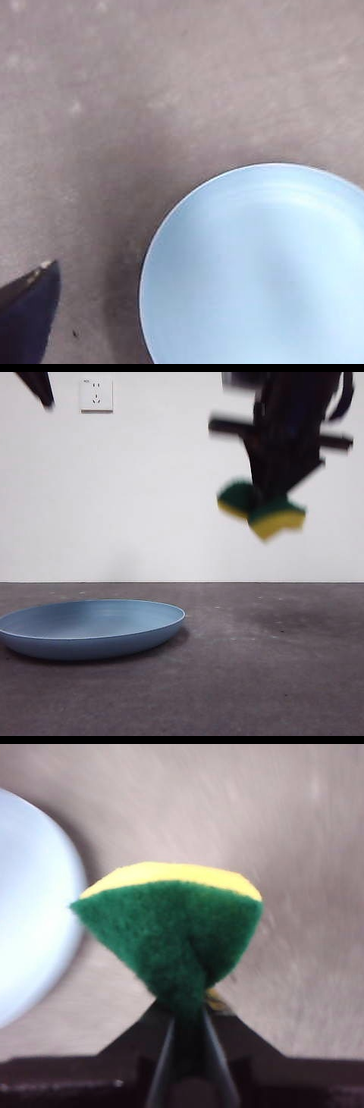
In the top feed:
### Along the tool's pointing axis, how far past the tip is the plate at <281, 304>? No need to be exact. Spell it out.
Twenty centimetres

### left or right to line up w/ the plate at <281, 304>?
Right

